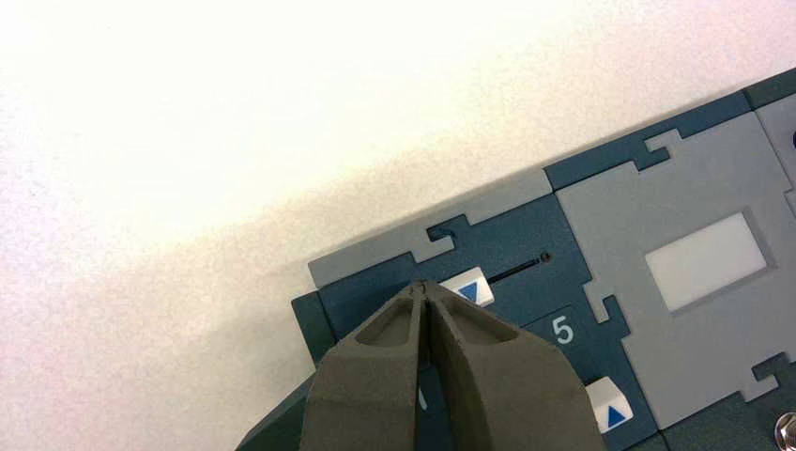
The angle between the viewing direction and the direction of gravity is 9 degrees.
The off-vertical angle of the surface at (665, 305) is 89 degrees.
